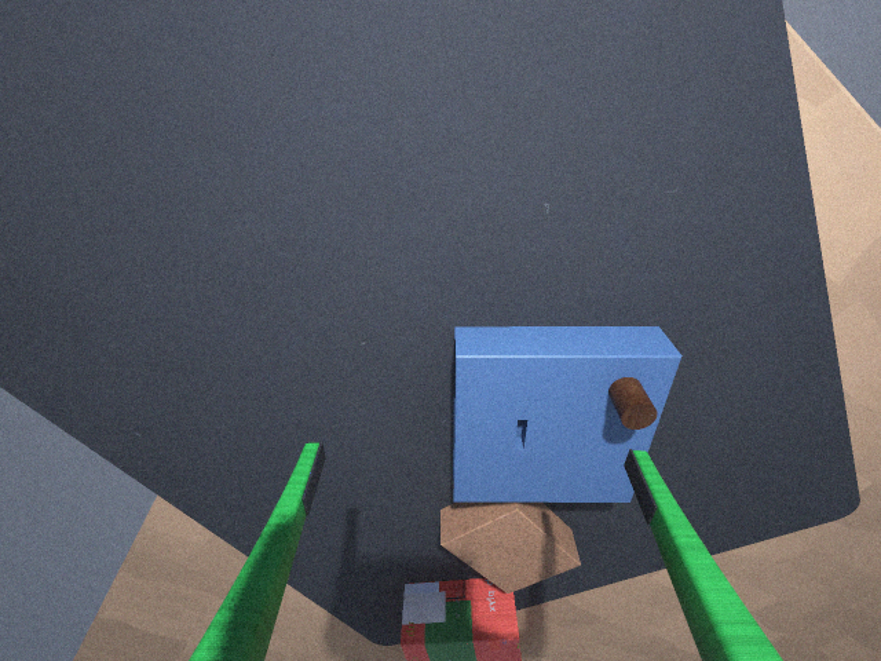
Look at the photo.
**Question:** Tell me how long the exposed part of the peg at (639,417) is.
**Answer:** 1.9 cm

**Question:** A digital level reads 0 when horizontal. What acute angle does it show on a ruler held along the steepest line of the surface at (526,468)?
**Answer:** 0 deg

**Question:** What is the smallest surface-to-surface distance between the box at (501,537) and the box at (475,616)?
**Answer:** 2.6 cm

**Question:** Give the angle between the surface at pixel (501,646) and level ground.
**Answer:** 2 deg

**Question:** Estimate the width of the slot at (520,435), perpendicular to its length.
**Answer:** 0.5 cm

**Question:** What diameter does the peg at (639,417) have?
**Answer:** 1.6 cm

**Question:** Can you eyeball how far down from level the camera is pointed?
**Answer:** 58 deg

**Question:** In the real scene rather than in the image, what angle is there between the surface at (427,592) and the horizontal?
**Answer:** 90 deg

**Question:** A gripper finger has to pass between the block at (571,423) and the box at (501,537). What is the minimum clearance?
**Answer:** 0.5 cm

